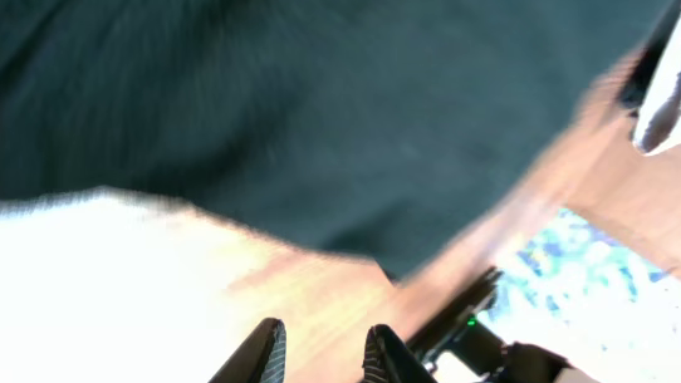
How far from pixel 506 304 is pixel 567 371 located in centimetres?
68.2

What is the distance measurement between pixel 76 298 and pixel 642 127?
684 millimetres

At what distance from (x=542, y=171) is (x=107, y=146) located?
1.626 ft

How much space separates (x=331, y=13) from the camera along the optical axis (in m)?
0.113

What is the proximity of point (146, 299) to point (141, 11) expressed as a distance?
8.8cm

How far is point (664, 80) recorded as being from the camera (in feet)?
1.704

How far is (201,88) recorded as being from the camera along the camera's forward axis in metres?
0.097

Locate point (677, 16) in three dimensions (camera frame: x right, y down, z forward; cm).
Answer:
(39.5, -20.5, 48.8)

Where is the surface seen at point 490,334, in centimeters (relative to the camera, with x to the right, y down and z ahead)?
(20.5, 19.6, 56.2)

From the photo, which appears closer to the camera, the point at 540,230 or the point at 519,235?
the point at 519,235

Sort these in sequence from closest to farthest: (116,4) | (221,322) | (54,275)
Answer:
(116,4) → (54,275) → (221,322)

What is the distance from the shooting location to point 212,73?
98 mm

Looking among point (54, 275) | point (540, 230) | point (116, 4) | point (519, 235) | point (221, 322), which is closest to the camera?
point (116, 4)

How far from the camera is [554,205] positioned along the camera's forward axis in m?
0.788

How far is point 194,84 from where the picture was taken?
96 millimetres

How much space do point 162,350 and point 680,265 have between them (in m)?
1.117

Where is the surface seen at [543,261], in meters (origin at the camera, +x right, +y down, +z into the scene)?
(0.540, 0.188, 1.099)

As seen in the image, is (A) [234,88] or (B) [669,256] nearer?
(A) [234,88]

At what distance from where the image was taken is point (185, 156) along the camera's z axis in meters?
0.103

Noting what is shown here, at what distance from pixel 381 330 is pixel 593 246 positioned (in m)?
1.143

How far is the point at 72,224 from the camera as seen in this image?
0.309ft

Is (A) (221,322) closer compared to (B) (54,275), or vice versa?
(B) (54,275)

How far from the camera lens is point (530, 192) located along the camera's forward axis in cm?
51.5
